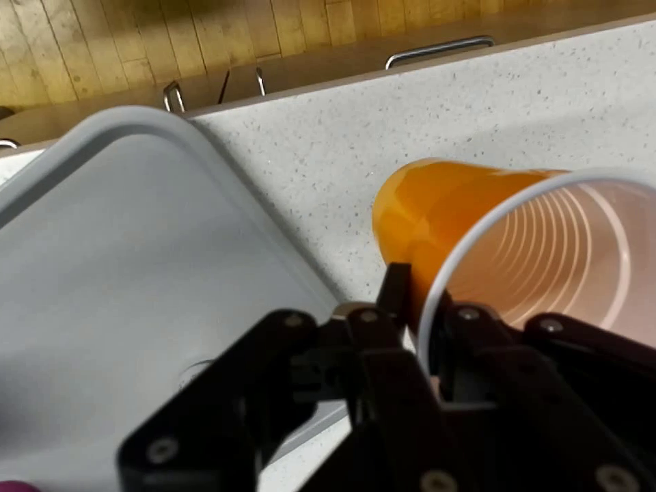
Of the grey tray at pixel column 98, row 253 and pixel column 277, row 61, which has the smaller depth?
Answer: grey tray at pixel column 98, row 253
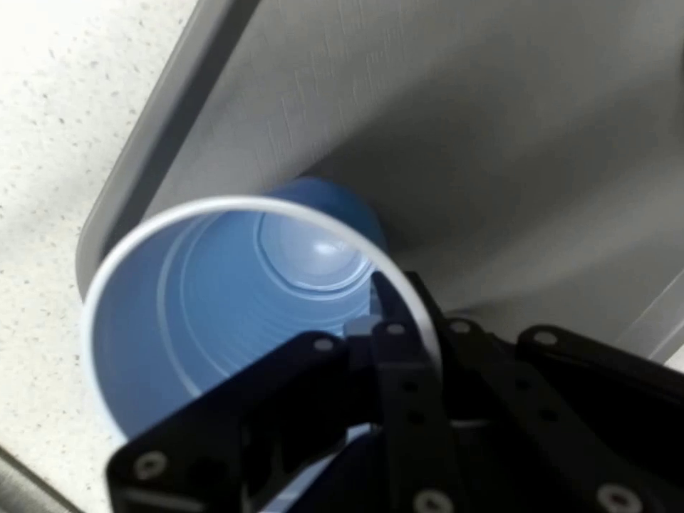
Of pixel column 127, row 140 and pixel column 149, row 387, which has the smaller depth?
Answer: pixel column 149, row 387
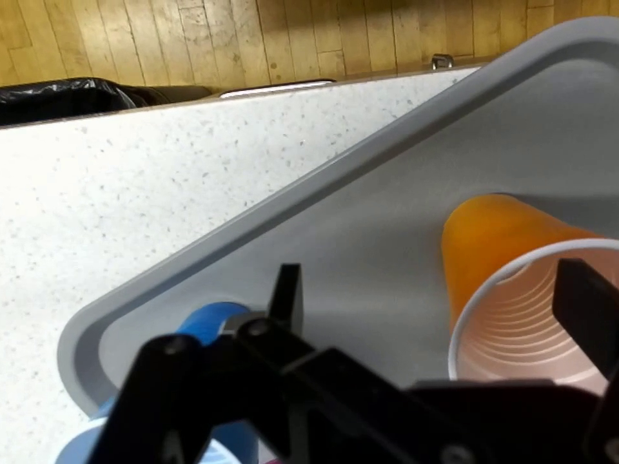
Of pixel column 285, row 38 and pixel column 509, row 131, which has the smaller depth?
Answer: pixel column 509, row 131
